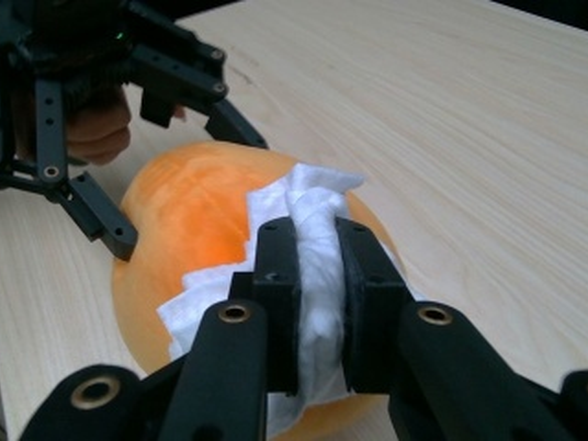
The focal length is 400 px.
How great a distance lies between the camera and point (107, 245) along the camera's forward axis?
157 millimetres

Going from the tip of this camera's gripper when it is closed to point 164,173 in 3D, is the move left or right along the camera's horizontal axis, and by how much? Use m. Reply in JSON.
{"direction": "left", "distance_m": 0.053}

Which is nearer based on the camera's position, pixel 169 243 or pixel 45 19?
pixel 169 243

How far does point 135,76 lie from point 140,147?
0.146 meters

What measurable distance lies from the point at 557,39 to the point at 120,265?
1.616 feet

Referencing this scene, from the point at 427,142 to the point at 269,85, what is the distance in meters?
0.164

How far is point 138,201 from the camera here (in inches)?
6.16

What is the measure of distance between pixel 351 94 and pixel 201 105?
8.13 inches

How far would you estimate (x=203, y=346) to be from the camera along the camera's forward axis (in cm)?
5.9

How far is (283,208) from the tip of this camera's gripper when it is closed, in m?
0.013

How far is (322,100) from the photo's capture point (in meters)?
0.370

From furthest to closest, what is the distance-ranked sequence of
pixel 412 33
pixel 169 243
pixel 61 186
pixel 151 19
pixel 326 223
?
pixel 412 33
pixel 151 19
pixel 61 186
pixel 169 243
pixel 326 223

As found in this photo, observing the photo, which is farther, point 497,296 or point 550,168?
point 550,168

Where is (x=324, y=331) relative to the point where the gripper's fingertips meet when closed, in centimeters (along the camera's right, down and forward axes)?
(0.3, 1.5, -3.4)

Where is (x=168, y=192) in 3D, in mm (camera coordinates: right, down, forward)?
(-45, -10, 140)

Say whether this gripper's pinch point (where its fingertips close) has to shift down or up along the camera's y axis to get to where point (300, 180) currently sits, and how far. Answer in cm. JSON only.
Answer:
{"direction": "up", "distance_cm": 1.9}

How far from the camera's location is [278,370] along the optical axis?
75 mm

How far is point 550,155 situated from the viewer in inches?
12.15

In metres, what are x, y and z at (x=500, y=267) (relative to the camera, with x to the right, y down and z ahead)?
(0.122, 0.028, 0.242)

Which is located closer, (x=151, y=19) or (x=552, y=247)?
(x=151, y=19)

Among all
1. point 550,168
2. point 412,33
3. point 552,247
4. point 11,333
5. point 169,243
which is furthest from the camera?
point 412,33

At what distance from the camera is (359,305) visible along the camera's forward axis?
0.248ft

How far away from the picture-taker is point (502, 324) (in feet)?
0.713

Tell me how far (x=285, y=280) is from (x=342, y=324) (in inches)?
0.69

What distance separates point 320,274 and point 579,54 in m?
0.463

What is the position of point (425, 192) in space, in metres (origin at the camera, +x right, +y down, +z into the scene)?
(0.092, -0.020, 0.286)

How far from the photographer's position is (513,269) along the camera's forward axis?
0.240m
